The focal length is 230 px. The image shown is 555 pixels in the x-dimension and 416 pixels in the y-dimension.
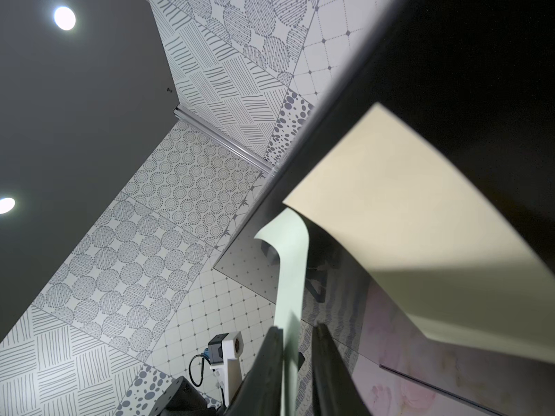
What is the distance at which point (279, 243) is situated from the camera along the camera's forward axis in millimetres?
124

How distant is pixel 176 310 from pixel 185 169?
441mm

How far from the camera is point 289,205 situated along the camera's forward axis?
8.9 cm

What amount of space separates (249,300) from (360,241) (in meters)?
0.802

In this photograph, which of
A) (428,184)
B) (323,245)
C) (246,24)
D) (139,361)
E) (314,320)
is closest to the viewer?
(428,184)

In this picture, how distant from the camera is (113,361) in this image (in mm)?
724

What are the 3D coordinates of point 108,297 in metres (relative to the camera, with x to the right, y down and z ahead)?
(-0.503, 0.252, 0.747)

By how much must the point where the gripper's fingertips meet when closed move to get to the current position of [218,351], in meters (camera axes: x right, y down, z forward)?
(-0.098, 0.160, 0.281)

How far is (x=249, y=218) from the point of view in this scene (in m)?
0.124

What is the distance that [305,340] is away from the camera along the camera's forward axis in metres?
0.820

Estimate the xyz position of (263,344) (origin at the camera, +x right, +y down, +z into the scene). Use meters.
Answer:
(-0.005, 0.044, 0.083)

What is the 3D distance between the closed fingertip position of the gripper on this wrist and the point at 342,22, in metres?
0.396

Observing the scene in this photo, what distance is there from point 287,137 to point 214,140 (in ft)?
1.107

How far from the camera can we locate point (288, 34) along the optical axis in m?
0.399

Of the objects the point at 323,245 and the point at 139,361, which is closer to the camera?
the point at 323,245

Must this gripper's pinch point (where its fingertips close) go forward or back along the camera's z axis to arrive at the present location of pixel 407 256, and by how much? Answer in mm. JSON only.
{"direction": "back", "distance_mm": 28}

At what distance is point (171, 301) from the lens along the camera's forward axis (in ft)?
2.545

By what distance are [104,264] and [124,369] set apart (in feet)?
0.961

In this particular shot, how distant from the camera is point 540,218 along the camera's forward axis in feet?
0.127

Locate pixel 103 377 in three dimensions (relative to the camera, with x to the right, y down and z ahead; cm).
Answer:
(-49.3, 45.2, 71.4)

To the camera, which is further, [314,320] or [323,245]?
[314,320]

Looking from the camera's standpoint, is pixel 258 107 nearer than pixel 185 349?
Yes

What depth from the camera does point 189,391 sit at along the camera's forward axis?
38.9 centimetres

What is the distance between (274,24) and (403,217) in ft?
1.484

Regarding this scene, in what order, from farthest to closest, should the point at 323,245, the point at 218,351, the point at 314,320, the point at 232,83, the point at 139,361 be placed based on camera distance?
the point at 139,361 > the point at 232,83 > the point at 218,351 > the point at 314,320 > the point at 323,245

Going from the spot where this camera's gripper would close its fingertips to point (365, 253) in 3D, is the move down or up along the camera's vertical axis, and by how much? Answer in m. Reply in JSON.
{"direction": "up", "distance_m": 0.033}

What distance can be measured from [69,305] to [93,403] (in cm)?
26.1
